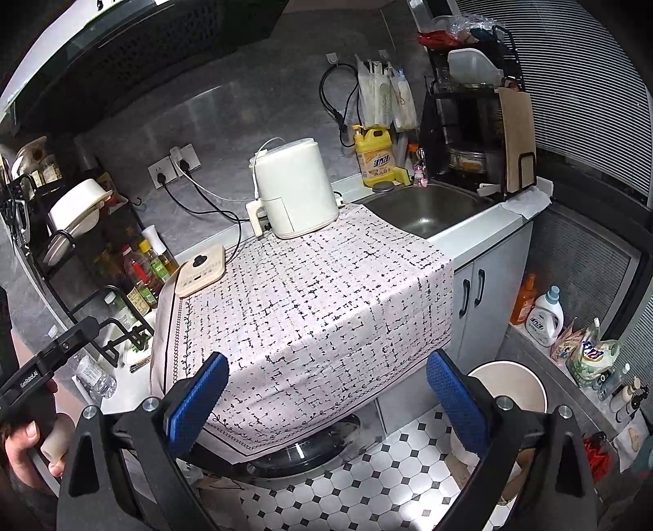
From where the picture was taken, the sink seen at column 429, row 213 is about 0.851 meters away.
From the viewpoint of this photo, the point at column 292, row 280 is 0.566 meters away.
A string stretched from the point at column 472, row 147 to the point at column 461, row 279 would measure 0.498 meters.
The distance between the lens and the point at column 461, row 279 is 0.537 meters.
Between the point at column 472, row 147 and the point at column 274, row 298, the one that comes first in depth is the point at column 274, row 298.
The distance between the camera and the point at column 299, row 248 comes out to 0.676 meters.
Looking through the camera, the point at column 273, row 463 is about 0.673 meters away.
